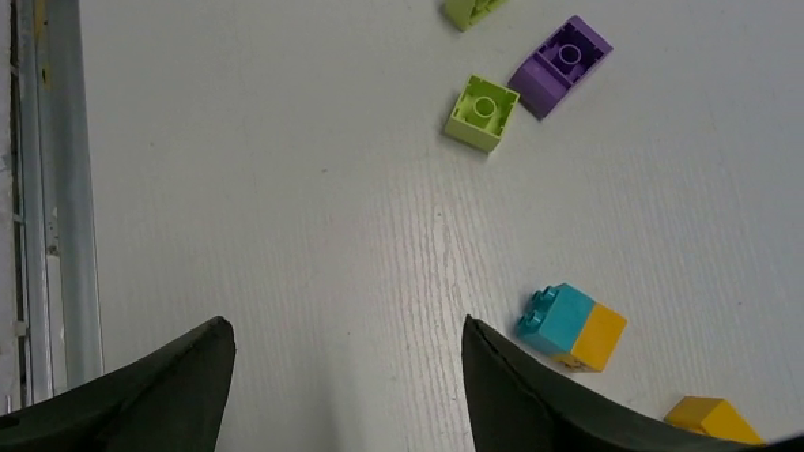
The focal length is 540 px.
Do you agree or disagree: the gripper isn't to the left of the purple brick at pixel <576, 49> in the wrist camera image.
disagree

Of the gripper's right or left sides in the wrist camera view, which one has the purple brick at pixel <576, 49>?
right

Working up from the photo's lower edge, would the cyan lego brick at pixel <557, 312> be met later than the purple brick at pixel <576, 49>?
no

